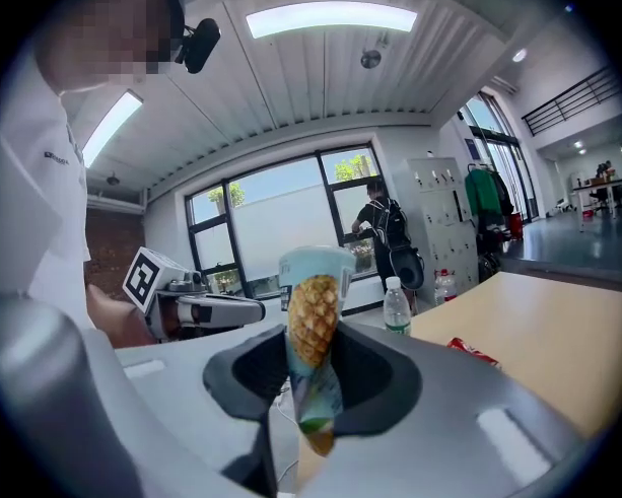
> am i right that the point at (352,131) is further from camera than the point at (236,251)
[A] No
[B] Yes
A
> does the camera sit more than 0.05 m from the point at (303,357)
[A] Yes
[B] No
A
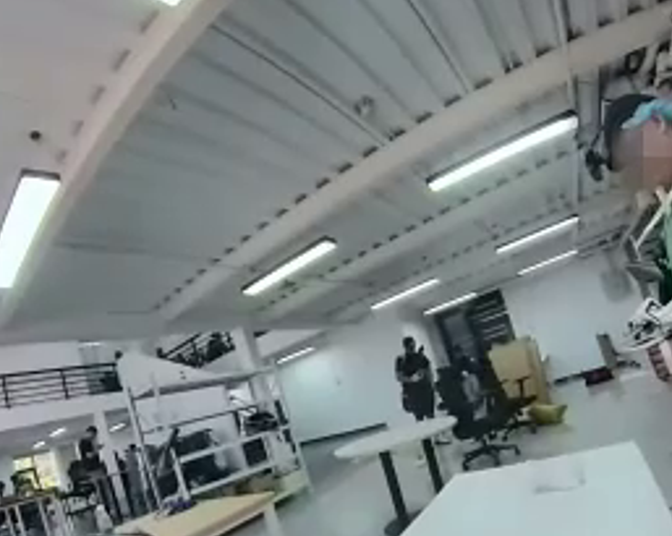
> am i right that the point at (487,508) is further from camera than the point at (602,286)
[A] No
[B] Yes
A
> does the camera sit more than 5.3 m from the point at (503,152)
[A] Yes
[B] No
B
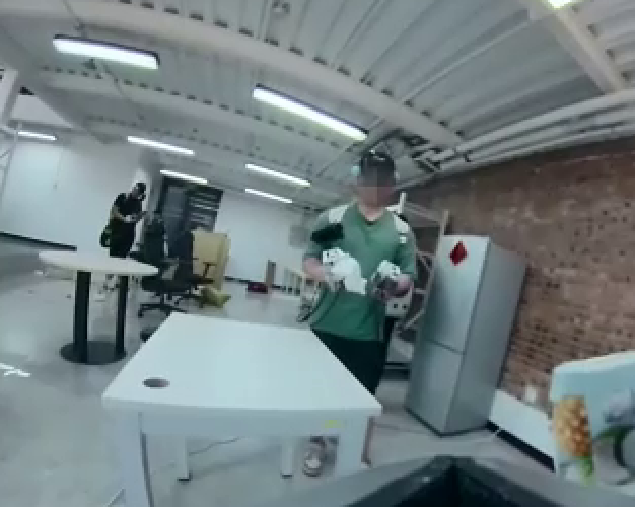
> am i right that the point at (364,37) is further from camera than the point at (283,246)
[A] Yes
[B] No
B
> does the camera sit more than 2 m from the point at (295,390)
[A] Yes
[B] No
B
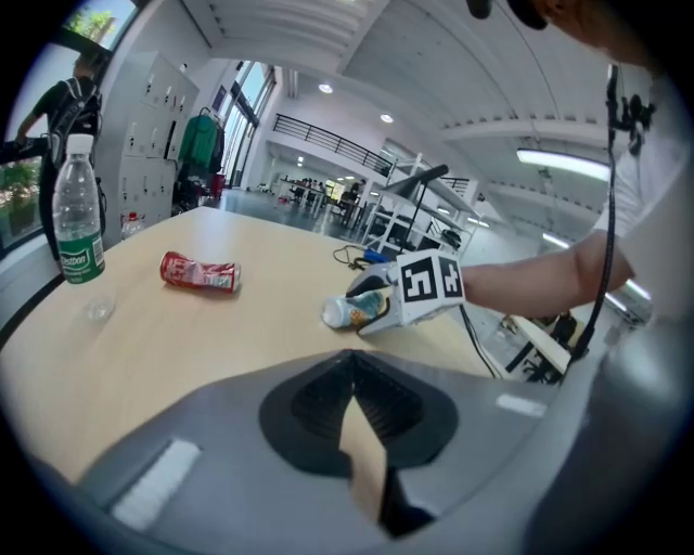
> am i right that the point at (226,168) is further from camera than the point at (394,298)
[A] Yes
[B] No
A
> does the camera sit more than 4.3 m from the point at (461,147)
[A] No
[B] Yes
A
